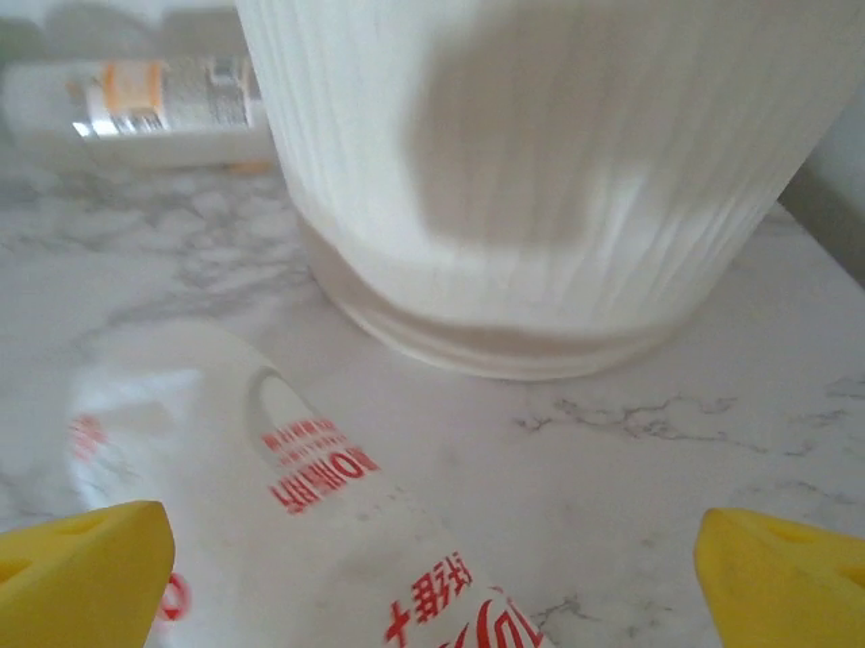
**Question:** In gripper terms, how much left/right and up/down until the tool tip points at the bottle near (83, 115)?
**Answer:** 0.191 m left / 0.058 m up

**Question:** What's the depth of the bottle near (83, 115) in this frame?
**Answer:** 0.284 m

